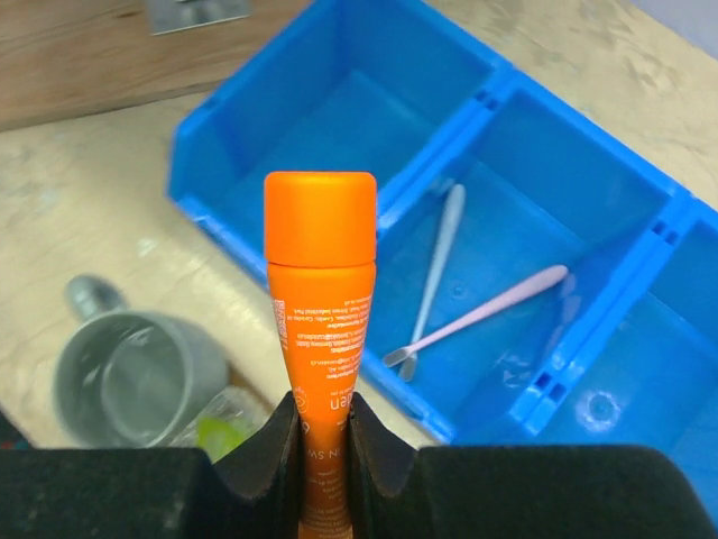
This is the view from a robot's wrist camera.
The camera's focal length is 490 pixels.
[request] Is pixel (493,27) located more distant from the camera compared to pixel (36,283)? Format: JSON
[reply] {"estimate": true}
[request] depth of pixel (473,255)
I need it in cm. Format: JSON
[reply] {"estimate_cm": 44.2}
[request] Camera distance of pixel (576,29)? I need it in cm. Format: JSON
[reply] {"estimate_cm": 51.5}
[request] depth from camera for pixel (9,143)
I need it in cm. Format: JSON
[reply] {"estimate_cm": 45.1}
